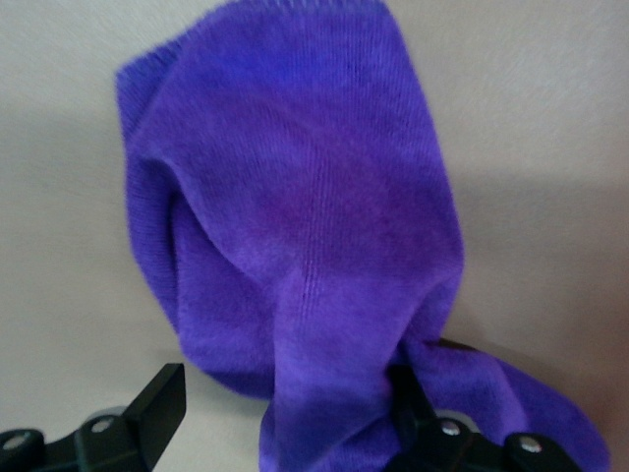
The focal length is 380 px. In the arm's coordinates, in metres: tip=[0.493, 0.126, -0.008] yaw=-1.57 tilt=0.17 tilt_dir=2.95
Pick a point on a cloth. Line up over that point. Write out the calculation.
Cloth: pixel (306, 247)
Spot straight below the gripper: (291, 376)
Offset right in the picture ≈ 0.009 m
Offset up in the picture ≈ 0.069 m
Picture right, in the arm's axes = (cos(yaw), sin(yaw)) = (cos(-1.57), sin(-1.57)) = (0.001, -1.000)
Picture up, in the arm's axes = (-sin(yaw), cos(yaw)) = (1.000, 0.001)
Move = offset right · picture right + offset up · picture up = 0.009 · (0.001, -1.000) + 0.069 · (1.000, 0.001) = (0.069, -0.009) m
New position = tip + move = (0.493, 0.126) + (0.069, -0.009) = (0.562, 0.117) m
Distance to move = √(0.069² + (-0.009)²) = 0.070 m
Already lined up (within 0.02 m)? 0.070 ≥ 0.02, so no
